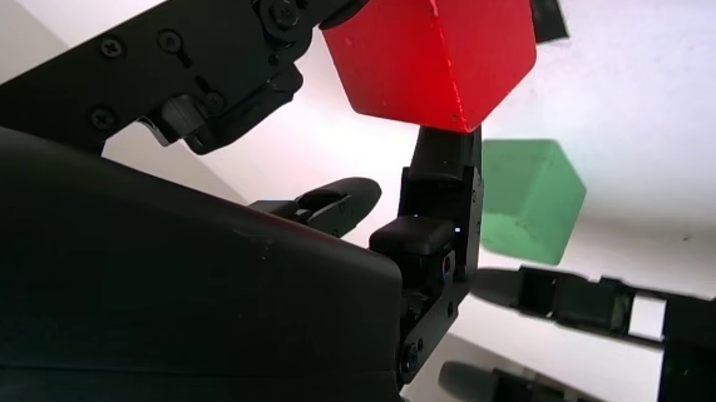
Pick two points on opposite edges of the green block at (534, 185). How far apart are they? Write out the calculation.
Actual span ≈ 6.7 cm
Endpoints: (533, 262), (535, 139)
Span in the image = sqrt((535 - 533)^2 + (262 - 139)^2) = 123 px
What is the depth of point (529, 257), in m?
0.267
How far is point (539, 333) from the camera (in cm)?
57.3
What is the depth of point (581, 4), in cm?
18.0
